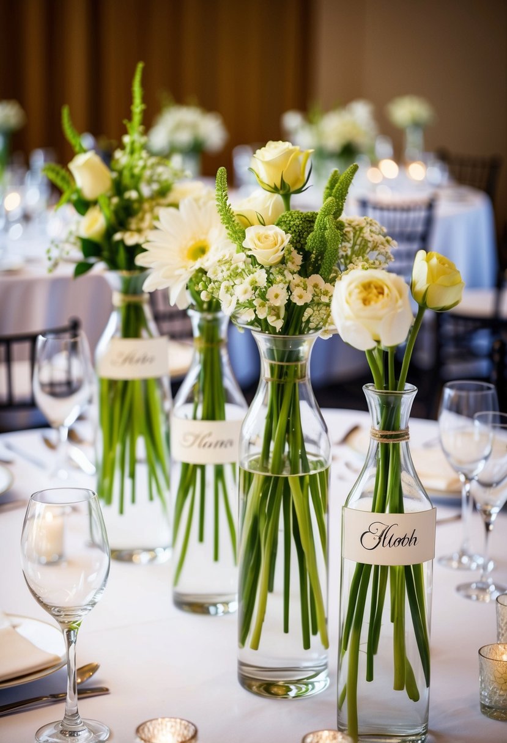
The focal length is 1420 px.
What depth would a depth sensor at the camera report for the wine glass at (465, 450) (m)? roughly 1.40 meters
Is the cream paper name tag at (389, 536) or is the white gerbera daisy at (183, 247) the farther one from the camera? the white gerbera daisy
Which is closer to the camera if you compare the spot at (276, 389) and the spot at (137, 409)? the spot at (276, 389)
